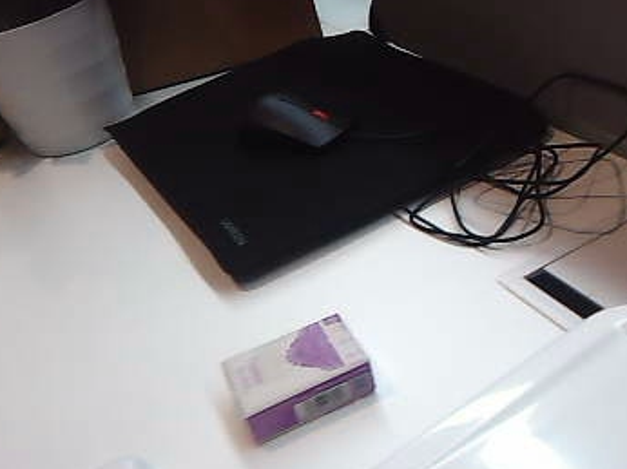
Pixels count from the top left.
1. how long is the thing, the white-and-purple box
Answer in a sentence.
I'd guess 7.4cm.
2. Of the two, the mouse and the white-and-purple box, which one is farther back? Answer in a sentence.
It's the mouse.
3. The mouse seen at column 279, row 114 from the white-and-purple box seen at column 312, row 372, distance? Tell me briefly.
Around 31.9cm.
